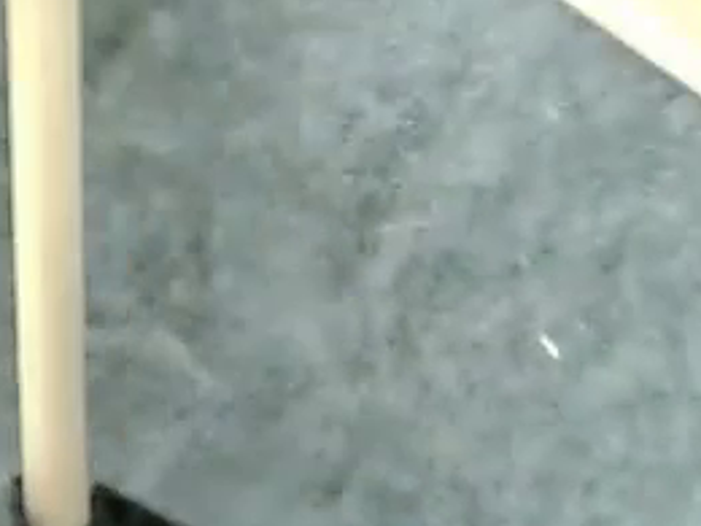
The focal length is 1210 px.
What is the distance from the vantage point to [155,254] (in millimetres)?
163

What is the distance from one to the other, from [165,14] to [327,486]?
0.218 ft

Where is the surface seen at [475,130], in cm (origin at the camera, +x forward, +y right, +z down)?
(16.2, 1.6, -1.7)

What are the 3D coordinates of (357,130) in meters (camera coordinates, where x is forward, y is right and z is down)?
(0.162, 0.001, -0.017)

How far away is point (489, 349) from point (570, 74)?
36mm

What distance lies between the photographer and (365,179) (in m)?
0.162

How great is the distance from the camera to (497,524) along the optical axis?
16.1cm

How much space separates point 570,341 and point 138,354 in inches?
2.21

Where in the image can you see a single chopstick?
(41, 98)

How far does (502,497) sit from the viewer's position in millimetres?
161

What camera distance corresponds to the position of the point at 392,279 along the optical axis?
16.2 cm

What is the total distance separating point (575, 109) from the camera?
162 mm

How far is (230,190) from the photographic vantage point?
162mm

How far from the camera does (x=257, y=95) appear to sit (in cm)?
16.2
